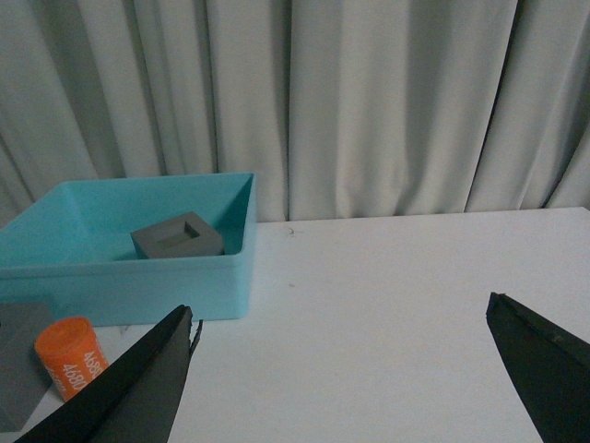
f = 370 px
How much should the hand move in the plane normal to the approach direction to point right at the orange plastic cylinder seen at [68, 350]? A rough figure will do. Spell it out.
left by twenty-one centimetres, then down by nineteen centimetres

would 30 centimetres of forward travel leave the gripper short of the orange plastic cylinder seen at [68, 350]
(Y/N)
N

